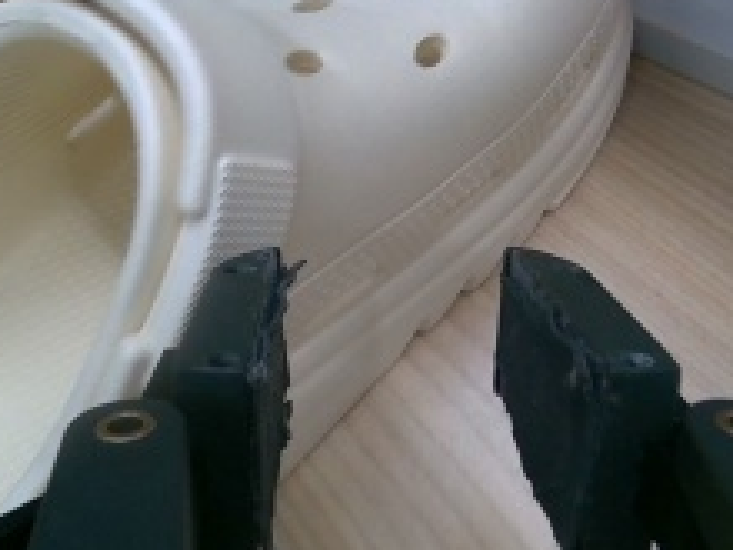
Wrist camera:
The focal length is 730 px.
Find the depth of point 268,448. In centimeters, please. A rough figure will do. 8 cm
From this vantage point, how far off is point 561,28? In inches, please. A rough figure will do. 6 in
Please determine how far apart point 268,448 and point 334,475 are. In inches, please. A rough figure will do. 4 in
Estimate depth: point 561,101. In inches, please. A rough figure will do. 6 in
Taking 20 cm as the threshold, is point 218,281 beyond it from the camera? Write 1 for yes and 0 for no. 0
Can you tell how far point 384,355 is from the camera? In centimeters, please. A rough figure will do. 17 cm
